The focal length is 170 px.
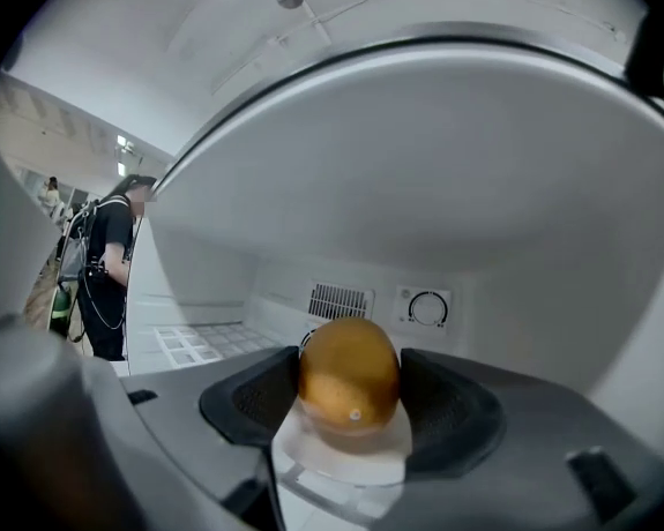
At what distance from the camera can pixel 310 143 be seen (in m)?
0.05

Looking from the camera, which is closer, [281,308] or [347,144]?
[347,144]

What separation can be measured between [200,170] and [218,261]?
0.22 metres

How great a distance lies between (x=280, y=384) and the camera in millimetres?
73

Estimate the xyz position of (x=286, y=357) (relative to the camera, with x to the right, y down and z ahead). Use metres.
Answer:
(-0.023, 0.046, 0.082)

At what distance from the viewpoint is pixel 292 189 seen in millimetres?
84

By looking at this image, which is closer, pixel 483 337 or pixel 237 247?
pixel 483 337

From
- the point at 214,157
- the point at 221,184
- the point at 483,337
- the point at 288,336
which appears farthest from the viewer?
the point at 288,336

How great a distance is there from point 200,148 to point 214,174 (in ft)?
0.05

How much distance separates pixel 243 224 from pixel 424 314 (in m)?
0.21

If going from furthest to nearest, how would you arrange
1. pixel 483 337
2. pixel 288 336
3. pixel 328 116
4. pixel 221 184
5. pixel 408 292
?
pixel 288 336 > pixel 408 292 > pixel 483 337 > pixel 221 184 > pixel 328 116

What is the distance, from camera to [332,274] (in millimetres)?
252

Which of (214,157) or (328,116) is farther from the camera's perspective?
(214,157)

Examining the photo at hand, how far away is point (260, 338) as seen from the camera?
0.25 meters

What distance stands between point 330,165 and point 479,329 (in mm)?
205

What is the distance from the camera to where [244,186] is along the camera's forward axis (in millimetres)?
86

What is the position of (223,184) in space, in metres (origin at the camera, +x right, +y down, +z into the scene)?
(-0.062, -0.046, 0.086)

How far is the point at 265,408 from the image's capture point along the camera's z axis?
0.200 ft

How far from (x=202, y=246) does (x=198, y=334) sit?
127 mm

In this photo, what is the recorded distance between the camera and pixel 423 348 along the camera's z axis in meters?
0.18

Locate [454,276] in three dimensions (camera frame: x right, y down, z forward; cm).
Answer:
(14.0, 1.3, 17.3)

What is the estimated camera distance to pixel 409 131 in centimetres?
4.0

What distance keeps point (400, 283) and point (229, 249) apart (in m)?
0.27
